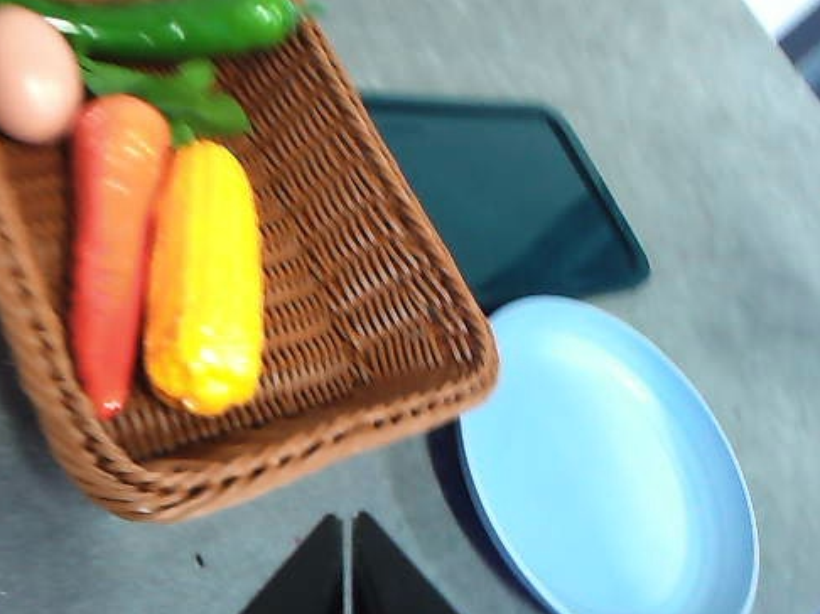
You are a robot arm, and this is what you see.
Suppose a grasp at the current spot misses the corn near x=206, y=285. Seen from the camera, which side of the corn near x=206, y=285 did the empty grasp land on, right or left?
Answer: Right
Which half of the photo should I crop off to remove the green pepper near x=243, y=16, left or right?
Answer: Left
